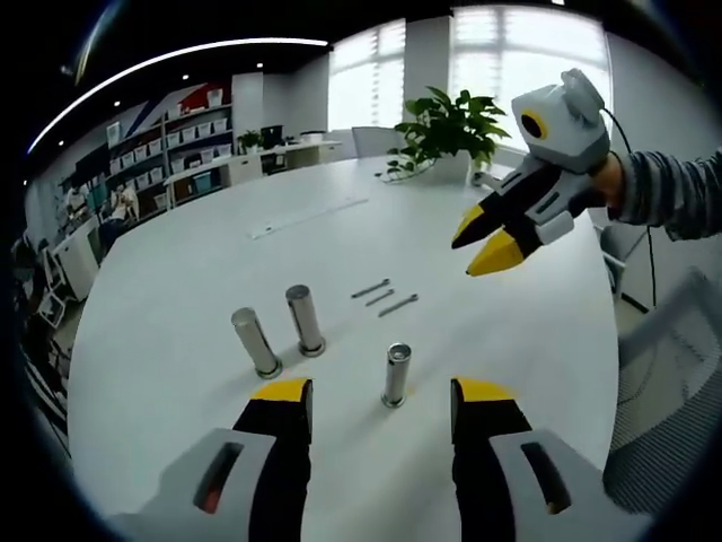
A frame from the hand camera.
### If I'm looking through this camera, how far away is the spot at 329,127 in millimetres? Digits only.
3693

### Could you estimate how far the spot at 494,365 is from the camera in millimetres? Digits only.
191

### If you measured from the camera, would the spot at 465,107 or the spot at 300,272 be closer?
spot at 300,272

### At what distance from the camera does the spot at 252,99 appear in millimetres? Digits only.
3456

